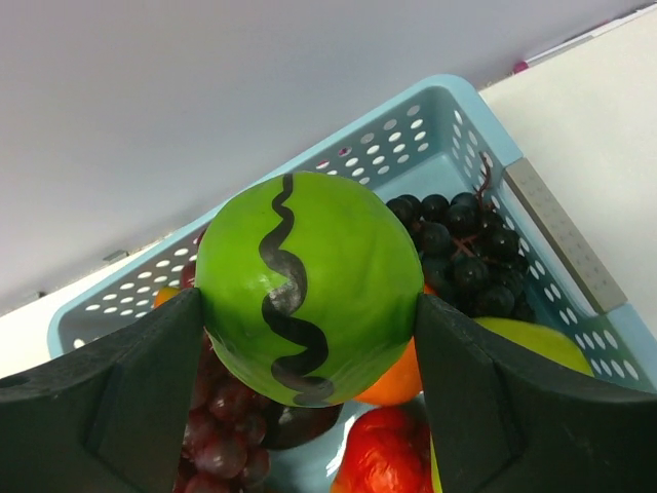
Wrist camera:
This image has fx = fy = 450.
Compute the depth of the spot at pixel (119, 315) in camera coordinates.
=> 317mm.
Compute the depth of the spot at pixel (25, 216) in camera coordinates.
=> 291mm.
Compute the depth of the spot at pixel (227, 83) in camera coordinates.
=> 241mm.
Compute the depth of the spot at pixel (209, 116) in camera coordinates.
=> 262mm.
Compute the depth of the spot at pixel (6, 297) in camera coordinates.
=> 394mm.
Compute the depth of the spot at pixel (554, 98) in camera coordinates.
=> 302mm.
